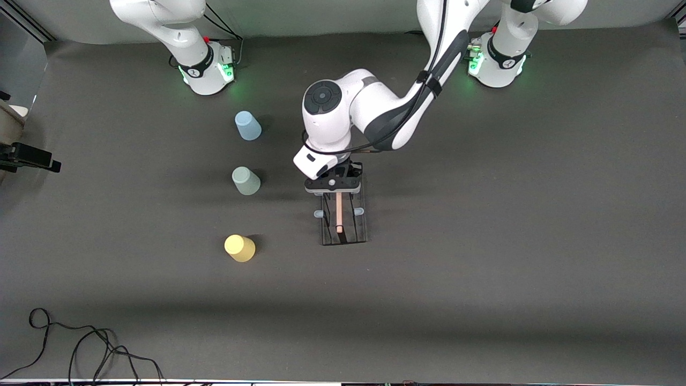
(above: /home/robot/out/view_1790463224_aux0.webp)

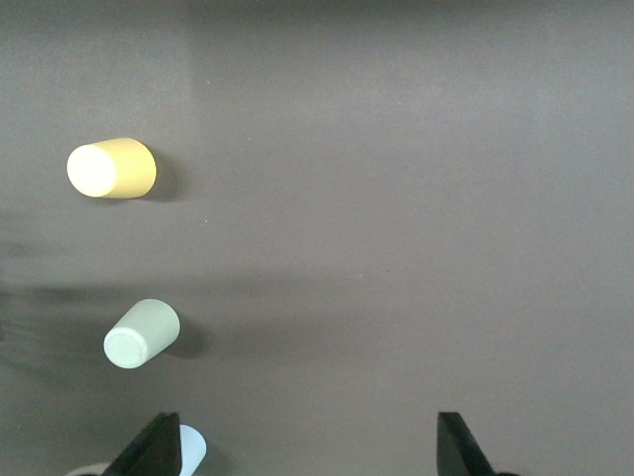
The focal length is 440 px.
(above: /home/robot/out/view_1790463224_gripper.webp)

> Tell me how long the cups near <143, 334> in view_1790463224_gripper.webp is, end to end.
10.4 centimetres.
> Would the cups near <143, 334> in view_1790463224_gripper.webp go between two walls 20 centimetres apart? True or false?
True.
